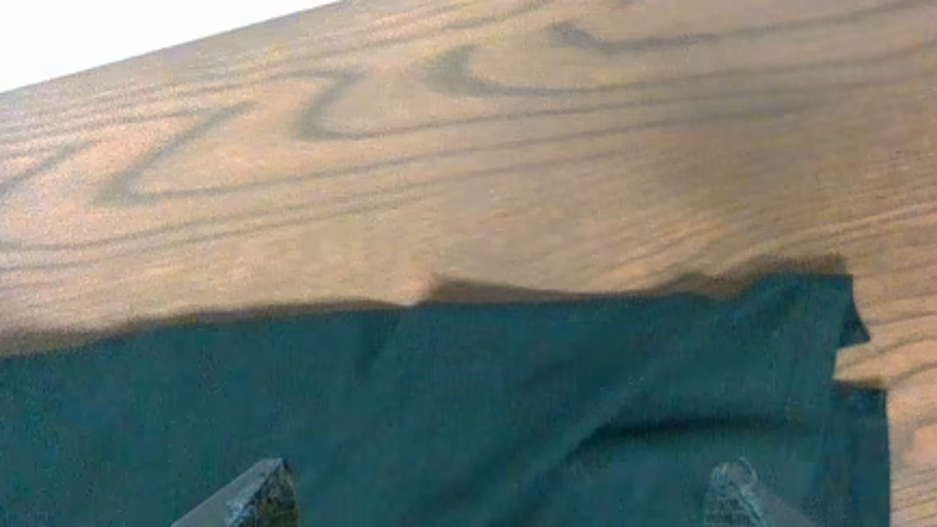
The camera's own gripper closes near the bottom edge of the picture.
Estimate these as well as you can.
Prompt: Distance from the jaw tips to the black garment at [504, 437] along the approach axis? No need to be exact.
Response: 22 cm

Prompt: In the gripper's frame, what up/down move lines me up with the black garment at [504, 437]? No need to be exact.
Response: 16 cm down

